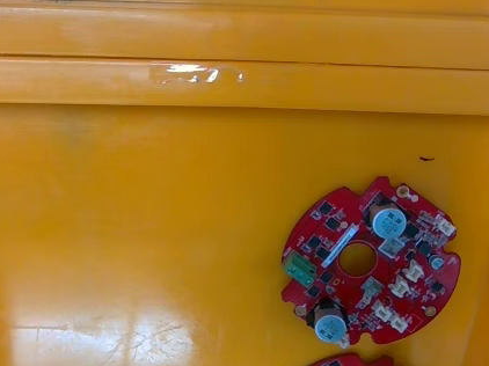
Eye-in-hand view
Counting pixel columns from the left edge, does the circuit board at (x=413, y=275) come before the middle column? no
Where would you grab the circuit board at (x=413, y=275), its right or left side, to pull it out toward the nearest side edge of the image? right
